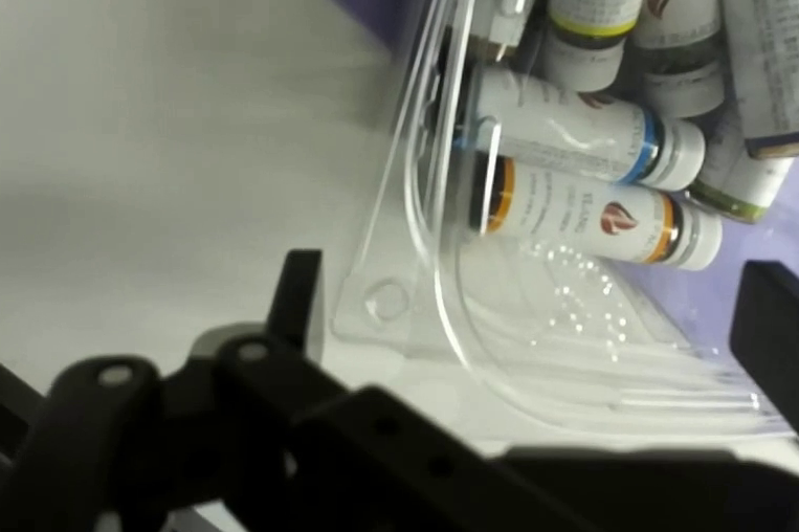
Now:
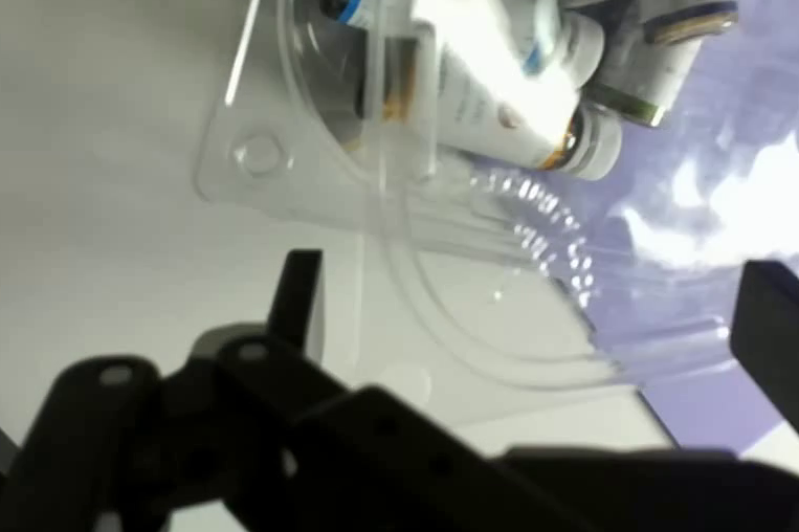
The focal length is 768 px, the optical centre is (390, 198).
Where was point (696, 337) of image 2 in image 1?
out of view
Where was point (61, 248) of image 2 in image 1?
hidden
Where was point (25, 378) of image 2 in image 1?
hidden
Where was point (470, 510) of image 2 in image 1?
on the gripper
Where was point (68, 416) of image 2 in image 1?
on the gripper
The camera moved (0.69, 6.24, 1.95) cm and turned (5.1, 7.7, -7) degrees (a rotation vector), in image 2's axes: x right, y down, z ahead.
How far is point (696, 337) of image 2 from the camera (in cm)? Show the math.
In image 1: out of view, so can't triangulate
Depth by eye ≈ 29.1 cm
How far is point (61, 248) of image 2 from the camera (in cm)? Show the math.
In image 1: hidden, so can't triangulate
Depth by eye ≈ 22.1 cm
